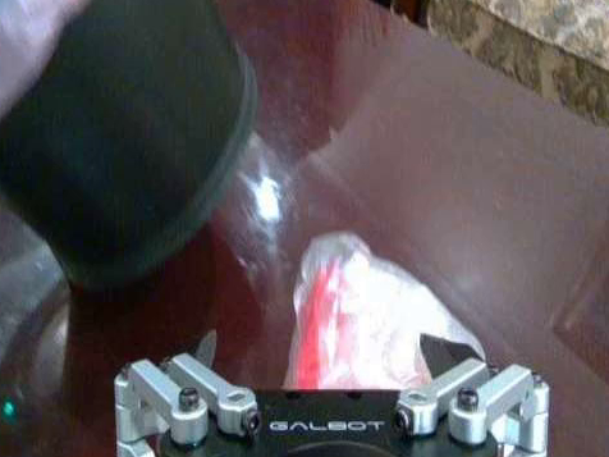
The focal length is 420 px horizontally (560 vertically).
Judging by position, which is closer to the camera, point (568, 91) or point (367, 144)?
point (367, 144)

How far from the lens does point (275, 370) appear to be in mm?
361

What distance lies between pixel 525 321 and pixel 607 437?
0.291 feet

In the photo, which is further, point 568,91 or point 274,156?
point 568,91

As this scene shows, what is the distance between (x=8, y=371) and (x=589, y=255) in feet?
1.870

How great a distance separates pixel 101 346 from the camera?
14.60 inches

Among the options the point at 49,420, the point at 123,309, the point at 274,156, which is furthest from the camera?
the point at 274,156

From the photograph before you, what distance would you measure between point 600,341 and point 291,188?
0.326 m

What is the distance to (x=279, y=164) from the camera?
521 mm

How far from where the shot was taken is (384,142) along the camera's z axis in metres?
0.551

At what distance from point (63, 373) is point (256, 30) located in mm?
541

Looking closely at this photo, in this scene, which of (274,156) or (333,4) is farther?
(333,4)

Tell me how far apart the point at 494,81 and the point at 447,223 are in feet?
0.929

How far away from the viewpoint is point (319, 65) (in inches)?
26.22

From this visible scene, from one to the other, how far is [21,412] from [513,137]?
60.2 cm

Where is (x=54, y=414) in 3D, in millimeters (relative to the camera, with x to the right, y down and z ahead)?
(-203, 113, 334)

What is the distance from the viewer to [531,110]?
0.609m

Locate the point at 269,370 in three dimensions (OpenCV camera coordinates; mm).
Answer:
(-30, 91, 360)

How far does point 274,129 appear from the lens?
1.852 feet

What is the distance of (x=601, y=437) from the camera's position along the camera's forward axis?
33.7 centimetres

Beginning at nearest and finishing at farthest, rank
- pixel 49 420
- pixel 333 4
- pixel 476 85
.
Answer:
pixel 49 420
pixel 476 85
pixel 333 4

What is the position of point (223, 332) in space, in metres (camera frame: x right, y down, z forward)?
(-0.075, 0.071, 0.382)

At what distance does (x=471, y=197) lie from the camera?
495mm
